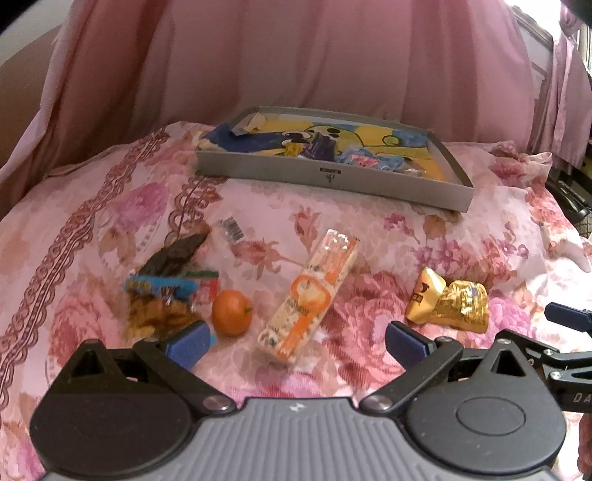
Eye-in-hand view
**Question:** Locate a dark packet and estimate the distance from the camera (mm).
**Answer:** x=176, y=254, 236 millimetres

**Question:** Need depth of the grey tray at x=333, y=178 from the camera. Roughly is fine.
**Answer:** 298 millimetres.

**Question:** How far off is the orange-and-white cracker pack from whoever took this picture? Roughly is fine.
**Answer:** 211 millimetres.

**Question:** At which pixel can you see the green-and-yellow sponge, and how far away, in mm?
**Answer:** No green-and-yellow sponge visible.

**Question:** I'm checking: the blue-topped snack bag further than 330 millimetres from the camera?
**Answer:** No.

